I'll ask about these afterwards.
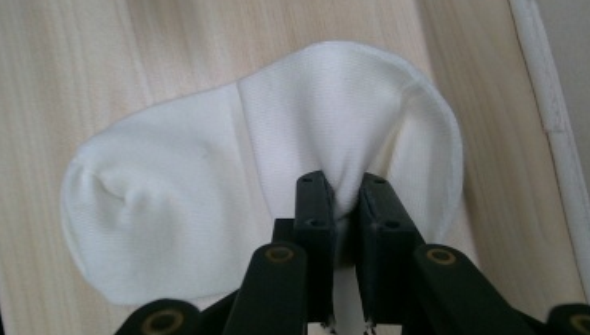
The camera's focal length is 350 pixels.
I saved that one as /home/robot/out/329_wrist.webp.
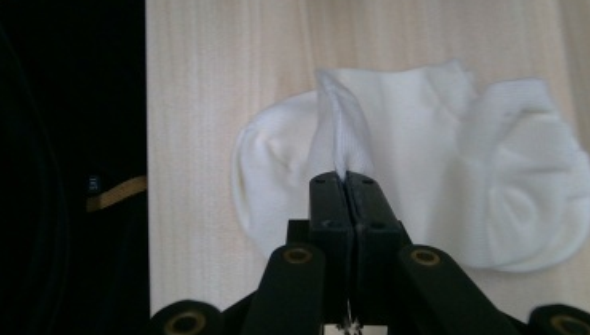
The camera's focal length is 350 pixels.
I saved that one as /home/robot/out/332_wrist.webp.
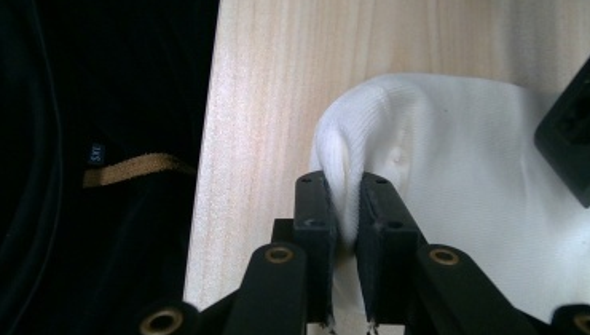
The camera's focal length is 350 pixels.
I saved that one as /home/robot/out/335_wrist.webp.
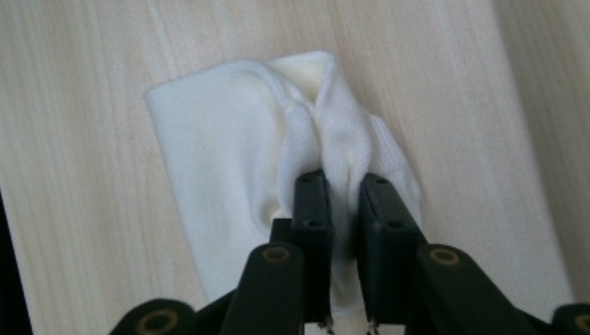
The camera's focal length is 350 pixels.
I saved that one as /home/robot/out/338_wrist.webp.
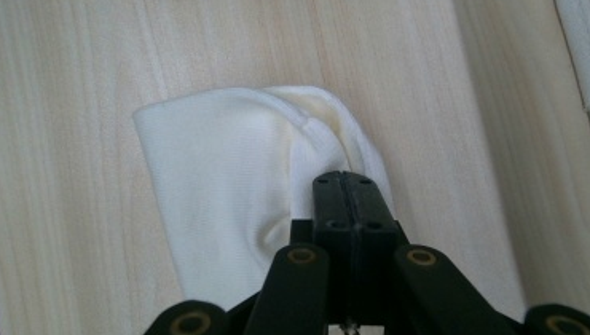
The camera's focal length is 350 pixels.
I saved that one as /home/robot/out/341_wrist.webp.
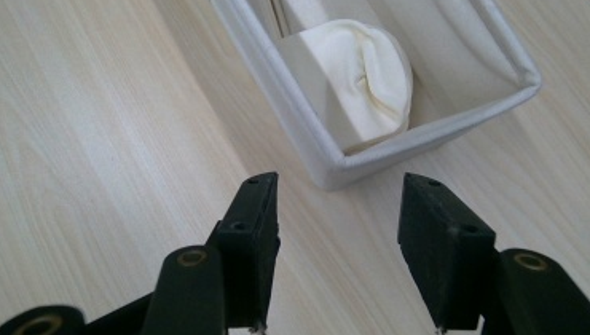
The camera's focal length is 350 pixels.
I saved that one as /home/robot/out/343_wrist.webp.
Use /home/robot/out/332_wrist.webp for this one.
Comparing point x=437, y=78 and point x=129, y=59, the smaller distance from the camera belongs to point x=437, y=78.
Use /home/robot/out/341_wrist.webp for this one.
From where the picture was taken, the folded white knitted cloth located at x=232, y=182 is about 11 cm away.
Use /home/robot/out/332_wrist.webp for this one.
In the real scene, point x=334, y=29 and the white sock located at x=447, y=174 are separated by 9 cm, point to point.
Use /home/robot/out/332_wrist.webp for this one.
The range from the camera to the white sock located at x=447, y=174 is 16 cm.
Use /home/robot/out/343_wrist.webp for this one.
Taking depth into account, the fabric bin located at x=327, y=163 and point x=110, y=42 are 21 cm apart.
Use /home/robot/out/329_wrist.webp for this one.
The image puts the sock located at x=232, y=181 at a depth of 15 cm.
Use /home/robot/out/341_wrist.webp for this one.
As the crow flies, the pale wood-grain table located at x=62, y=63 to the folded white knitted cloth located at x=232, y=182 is 9 cm.
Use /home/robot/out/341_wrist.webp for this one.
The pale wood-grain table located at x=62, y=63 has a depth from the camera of 15 cm.
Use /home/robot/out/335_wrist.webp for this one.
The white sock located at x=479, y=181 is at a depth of 10 cm.
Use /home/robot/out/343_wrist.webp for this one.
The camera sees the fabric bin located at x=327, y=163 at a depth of 15 cm.
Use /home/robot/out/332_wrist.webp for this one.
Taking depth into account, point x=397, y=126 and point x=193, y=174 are 10 cm apart.
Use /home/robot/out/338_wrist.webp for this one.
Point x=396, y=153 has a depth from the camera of 11 cm.
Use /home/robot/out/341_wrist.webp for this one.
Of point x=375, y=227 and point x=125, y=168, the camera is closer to point x=375, y=227.
